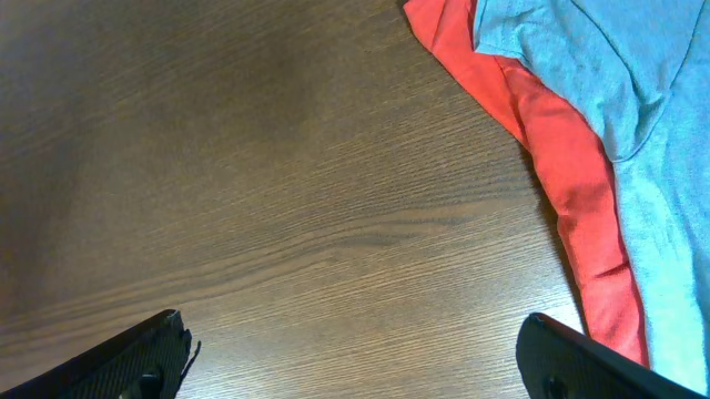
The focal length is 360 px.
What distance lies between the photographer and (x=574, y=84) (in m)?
0.212

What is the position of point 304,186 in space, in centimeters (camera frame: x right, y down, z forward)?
(-3.6, -0.9, 27.6)

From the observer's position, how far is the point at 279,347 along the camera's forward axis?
291 mm

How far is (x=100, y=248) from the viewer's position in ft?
1.041

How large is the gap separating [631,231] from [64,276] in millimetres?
449

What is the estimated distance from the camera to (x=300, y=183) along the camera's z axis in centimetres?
27.6

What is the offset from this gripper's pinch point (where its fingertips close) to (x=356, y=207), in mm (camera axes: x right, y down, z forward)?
(4, -28, 174)

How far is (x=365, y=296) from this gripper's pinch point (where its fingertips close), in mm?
183

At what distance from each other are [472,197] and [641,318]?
0.418 feet

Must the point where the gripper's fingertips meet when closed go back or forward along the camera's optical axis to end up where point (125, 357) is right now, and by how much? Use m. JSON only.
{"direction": "back", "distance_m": 0.024}

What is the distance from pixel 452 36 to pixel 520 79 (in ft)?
0.174

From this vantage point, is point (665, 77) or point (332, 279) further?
point (332, 279)

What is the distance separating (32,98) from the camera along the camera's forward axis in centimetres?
31.9

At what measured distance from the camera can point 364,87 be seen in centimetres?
26.1

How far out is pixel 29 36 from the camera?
0.314m

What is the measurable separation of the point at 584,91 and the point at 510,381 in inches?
7.97

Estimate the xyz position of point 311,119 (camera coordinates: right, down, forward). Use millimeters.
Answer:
(-30, -59, 270)

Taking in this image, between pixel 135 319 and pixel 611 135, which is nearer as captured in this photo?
pixel 611 135

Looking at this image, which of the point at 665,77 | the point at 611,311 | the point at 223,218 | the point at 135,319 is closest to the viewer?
the point at 665,77

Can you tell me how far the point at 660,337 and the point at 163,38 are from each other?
409mm

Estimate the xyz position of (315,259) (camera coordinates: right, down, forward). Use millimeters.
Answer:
(-28, 48, 278)

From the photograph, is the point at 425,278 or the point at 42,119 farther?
the point at 42,119

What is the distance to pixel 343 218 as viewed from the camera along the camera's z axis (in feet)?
0.891

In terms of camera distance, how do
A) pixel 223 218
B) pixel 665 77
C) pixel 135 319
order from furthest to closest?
1. pixel 135 319
2. pixel 223 218
3. pixel 665 77

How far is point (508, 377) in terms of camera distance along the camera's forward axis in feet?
0.844

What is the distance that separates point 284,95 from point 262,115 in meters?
0.023

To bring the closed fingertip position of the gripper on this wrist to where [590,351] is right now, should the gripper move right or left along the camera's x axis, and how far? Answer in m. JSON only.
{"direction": "right", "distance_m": 0.047}
